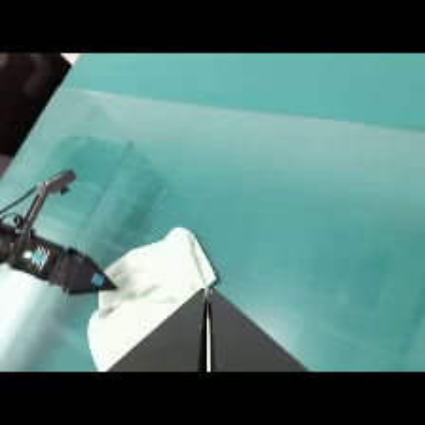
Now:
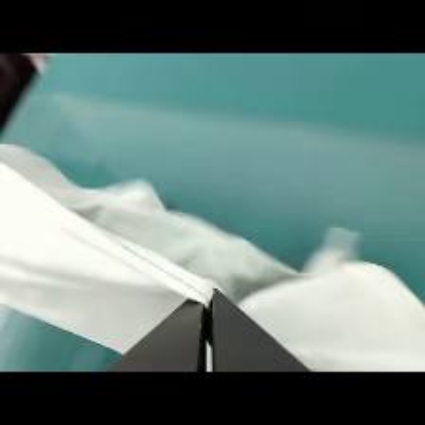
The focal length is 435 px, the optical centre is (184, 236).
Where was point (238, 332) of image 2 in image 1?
on the gripper
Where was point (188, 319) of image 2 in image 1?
on the gripper
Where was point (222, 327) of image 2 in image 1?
on the gripper
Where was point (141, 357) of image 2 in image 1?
on the gripper
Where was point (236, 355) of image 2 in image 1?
on the gripper
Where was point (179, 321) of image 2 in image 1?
on the gripper
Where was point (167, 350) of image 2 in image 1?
on the gripper
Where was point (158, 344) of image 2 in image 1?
on the gripper
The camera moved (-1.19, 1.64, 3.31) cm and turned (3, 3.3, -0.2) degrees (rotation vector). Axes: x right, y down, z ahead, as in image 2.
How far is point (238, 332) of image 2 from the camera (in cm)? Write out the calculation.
Match in image 1: it moves with the camera, so can't triangulate
Depth ≈ 12.5 cm
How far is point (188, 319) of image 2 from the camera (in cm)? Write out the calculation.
Match in image 1: it moves with the camera, so can't triangulate
Depth ≈ 13.6 cm
